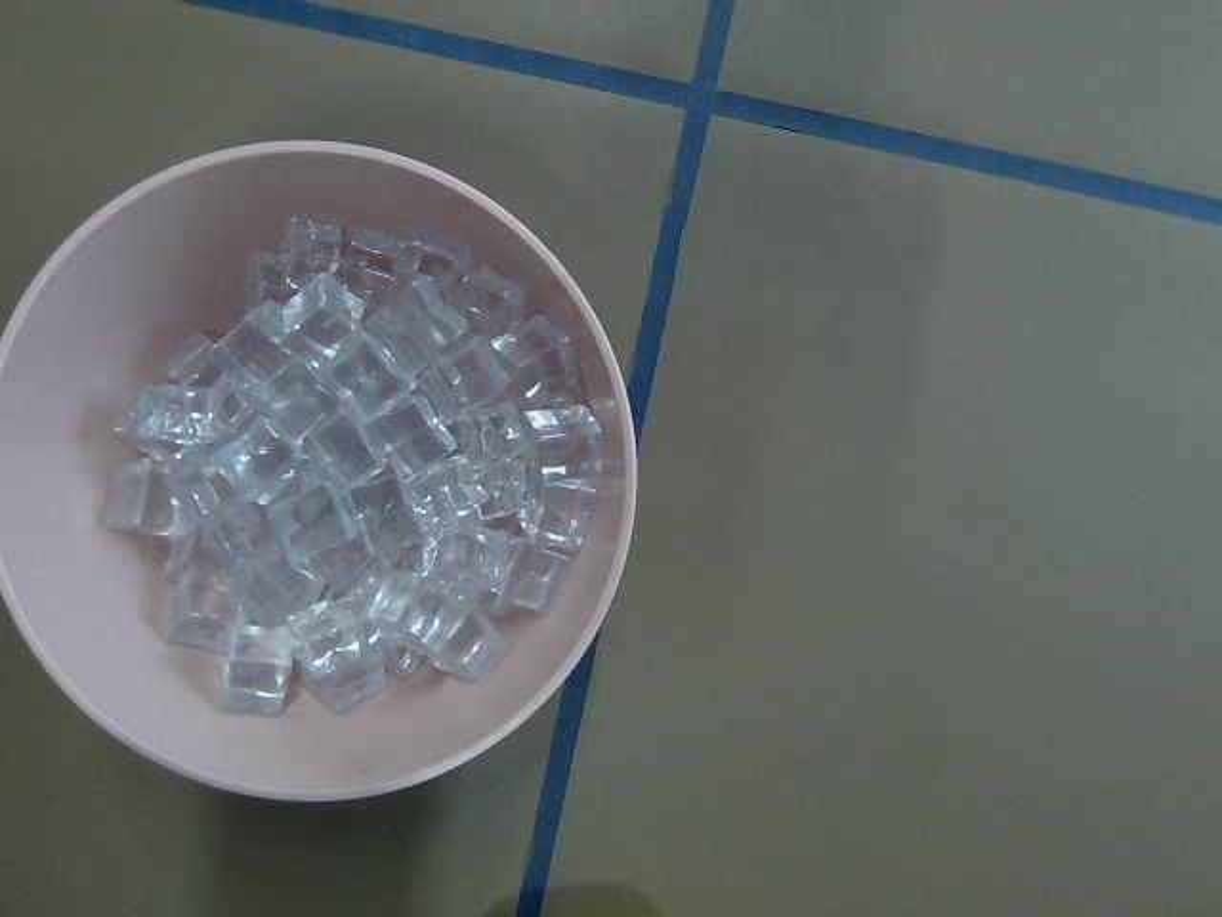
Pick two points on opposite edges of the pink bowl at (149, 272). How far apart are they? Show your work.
Actual size ~ 20.0 cm
Edge pixels: (317, 142), (317, 799)
Apparent size = 799 - 142 = 657 px
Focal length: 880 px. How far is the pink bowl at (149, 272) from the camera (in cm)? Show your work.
Distance = focal length * actual size / apparent size = 880 * 20.0 / 657 = 26.8 cm
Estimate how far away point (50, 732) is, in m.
0.368
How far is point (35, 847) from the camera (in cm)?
36.9
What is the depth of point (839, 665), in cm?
36.9
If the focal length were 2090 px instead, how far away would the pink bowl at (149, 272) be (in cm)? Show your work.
Distance = focal length * actual size / apparent size = 2090 * 20.0 / 657 = 63.6 cm
